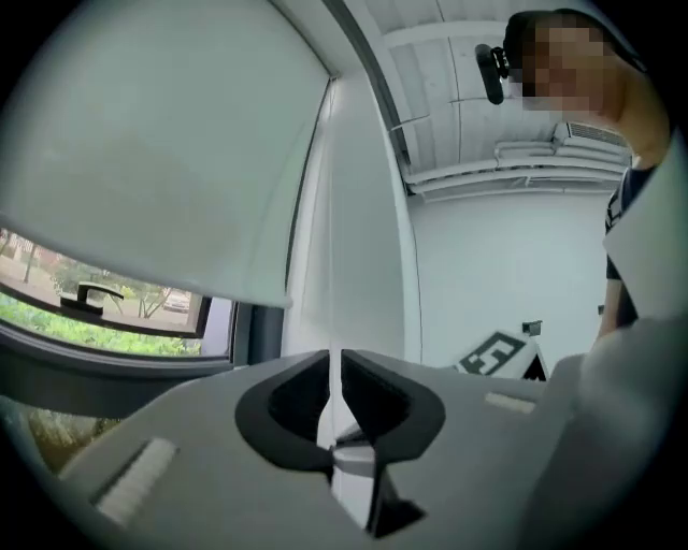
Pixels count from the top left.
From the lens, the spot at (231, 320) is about twenty-six centimetres away.
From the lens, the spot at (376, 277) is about twenty-four centimetres away.
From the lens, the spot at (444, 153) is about one hundred forty centimetres away.
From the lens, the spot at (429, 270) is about one hundred fifty-four centimetres away.
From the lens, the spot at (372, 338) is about twenty-two centimetres away.
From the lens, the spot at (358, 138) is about thirty-five centimetres away.
